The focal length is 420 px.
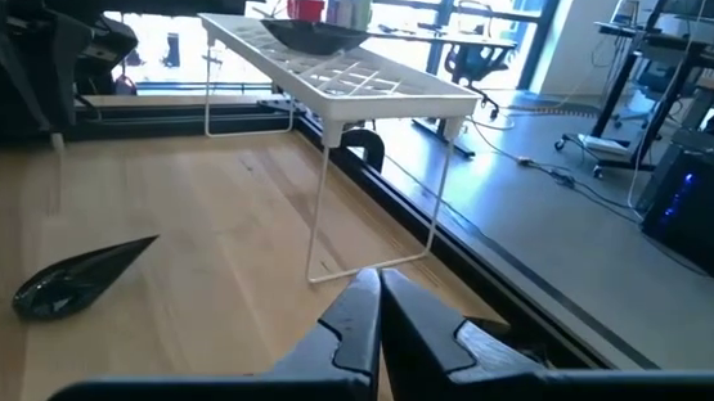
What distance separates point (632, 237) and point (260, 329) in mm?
2758

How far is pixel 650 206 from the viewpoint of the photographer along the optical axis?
8.553ft

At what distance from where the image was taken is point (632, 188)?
3.165 m

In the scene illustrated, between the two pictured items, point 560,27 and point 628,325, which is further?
point 560,27

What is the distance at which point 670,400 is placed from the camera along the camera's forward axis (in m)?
0.035

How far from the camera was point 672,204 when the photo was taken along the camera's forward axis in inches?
97.51

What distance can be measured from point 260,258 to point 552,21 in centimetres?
479.8

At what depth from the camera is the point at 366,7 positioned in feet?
7.984

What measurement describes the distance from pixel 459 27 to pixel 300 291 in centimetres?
400.7

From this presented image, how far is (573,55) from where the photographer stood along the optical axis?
4.301 metres

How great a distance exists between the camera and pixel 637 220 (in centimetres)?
268.1

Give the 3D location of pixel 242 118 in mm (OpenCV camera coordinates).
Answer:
(-166, -118, 602)

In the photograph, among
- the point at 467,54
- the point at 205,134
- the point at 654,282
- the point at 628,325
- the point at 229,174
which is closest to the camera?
the point at 229,174

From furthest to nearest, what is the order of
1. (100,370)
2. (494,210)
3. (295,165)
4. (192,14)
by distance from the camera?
(494,210)
(192,14)
(295,165)
(100,370)

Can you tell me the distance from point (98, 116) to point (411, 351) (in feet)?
1.903

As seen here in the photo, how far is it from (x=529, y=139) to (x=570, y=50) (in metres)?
1.220

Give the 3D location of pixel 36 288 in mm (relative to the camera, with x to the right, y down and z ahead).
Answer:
(-212, 58, 265)

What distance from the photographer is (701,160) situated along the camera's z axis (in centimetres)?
235.8

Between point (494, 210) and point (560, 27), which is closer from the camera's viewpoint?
point (494, 210)

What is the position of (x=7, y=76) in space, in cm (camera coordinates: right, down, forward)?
(-21.4, -7.6, 24.9)

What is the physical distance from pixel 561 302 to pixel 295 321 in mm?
1795

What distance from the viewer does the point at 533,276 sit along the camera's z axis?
1935mm

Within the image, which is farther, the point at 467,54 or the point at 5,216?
the point at 467,54
